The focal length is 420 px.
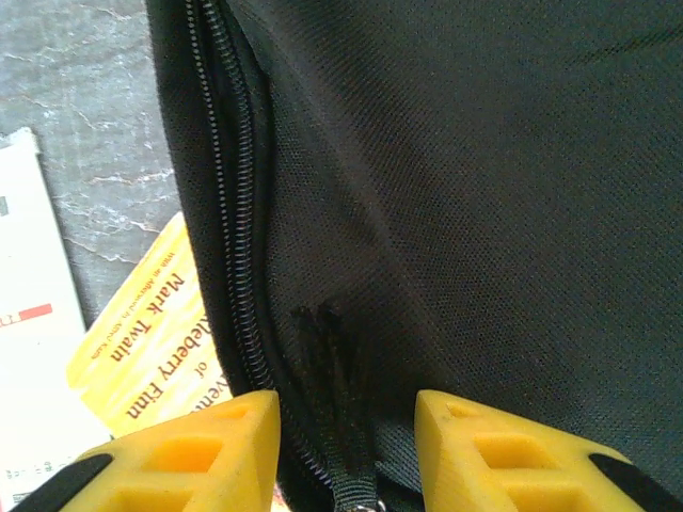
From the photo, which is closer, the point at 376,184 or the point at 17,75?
the point at 376,184

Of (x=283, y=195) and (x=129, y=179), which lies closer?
(x=283, y=195)

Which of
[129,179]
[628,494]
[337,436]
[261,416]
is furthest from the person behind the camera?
[129,179]

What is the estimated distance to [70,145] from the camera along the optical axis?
226 mm

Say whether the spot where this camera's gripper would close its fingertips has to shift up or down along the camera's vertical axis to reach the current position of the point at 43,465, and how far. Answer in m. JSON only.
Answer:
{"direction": "down", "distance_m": 0.083}

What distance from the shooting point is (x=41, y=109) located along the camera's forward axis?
0.749 ft

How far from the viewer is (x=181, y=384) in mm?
196

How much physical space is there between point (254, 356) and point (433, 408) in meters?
0.049

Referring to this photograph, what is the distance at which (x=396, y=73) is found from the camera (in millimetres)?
108

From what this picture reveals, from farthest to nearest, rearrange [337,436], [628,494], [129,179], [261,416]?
[129,179]
[337,436]
[261,416]
[628,494]

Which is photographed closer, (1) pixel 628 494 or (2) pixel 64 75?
(1) pixel 628 494

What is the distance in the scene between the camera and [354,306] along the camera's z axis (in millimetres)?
111

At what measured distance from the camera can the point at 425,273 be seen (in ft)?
0.359

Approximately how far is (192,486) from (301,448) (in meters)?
0.051

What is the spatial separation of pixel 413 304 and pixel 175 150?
0.237 feet

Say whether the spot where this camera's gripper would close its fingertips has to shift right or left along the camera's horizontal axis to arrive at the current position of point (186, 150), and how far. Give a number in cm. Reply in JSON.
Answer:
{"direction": "left", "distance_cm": 4.0}

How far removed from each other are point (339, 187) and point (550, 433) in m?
0.072

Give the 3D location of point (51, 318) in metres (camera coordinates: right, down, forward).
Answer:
(-0.162, 0.036, 0.227)

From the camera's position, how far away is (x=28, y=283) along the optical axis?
22.9 centimetres

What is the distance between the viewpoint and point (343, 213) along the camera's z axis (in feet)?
0.365

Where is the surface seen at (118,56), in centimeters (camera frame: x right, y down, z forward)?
(-11.8, -10.3, 21.6)

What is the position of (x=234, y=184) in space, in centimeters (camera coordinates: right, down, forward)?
(-2.9, -1.8, 10.9)

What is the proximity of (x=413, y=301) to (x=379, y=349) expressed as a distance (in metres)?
0.016

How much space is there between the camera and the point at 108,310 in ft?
0.658

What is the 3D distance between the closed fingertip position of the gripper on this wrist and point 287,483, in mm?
28

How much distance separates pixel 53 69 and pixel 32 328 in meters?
0.142

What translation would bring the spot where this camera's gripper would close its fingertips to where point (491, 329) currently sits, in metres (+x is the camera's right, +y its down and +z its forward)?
(0.038, -0.015, 0.016)
